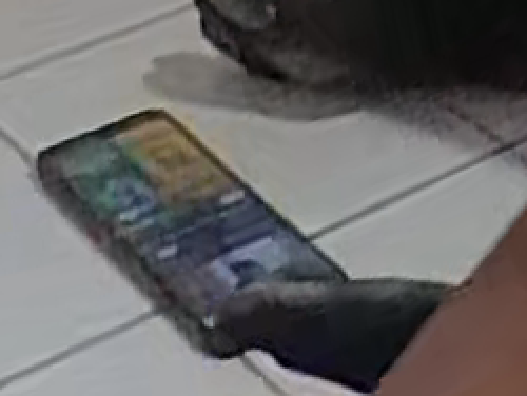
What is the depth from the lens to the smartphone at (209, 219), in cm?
70.2
